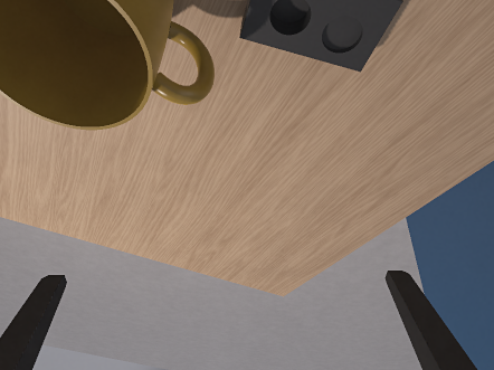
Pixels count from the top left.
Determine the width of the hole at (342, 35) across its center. 23 mm
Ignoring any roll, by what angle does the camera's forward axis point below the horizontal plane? 39°
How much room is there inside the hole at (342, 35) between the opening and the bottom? 4 mm
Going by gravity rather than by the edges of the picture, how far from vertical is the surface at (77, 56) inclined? 4°
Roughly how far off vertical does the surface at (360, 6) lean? 90°
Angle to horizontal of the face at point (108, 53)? 84°
